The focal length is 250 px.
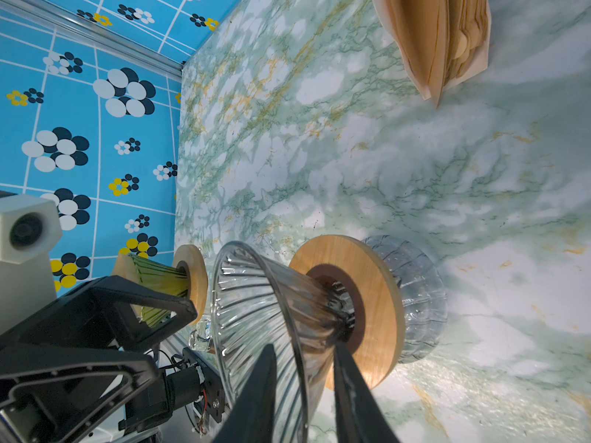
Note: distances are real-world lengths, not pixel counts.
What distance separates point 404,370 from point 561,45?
27.7cm

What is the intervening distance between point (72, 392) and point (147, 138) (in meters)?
0.751

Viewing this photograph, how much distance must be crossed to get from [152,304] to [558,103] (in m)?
0.325

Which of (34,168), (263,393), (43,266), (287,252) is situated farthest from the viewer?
(34,168)

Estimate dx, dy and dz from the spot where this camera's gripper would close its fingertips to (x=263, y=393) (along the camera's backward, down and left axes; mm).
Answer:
(27, -5, 11)

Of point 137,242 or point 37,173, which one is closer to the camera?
point 37,173

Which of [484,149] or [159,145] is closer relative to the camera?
[484,149]

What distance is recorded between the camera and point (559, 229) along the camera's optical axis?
0.540 feet

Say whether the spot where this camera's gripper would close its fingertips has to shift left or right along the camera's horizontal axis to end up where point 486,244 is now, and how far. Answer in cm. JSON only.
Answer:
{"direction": "right", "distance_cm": 15.1}

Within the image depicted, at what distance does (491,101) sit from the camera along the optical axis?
0.194 m

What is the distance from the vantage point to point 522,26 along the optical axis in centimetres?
18.1

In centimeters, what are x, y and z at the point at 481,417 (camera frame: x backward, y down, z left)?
(-19.5, 14.7, -14.8)

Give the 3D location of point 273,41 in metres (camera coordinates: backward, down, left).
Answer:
(-0.412, -0.286, 0.036)

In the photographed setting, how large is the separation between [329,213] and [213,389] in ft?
1.431

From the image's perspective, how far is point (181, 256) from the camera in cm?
35.0

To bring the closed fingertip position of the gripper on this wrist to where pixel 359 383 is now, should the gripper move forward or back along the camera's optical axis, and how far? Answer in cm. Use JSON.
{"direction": "back", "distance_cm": 2.4}

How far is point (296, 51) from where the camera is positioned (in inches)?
14.59

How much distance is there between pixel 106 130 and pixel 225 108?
0.402 metres

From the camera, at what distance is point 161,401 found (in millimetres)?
465

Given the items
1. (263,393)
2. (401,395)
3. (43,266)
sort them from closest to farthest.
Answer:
(263,393) → (43,266) → (401,395)

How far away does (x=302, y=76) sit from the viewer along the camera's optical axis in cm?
35.9

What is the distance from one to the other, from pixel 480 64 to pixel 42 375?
1.146 ft

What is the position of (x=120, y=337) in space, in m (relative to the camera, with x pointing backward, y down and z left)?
(-0.207, 0.088, 0.141)

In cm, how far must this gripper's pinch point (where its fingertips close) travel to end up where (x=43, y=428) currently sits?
16.8

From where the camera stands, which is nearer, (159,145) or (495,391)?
(495,391)

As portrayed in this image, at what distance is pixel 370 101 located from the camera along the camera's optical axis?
0.276m

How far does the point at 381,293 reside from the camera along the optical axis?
147 mm
